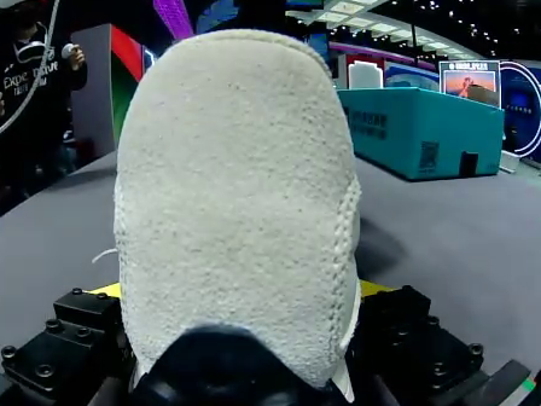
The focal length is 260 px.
farther item, pixel 291,357 vs pixel 379,282 ... pixel 379,282
pixel 426,255 observed depth (mm) ... 182
distance pixel 379,282 to pixel 39,202 (mm) ... 428
pixel 39,202 compared to pixel 71,191, nearer ... pixel 39,202
pixel 419,274 depth from viewpoint (mm) ... 160
pixel 157,212 distance from viewpoint (mm) ... 51
pixel 157,212 / pixel 419,274 distance (mm) ... 181
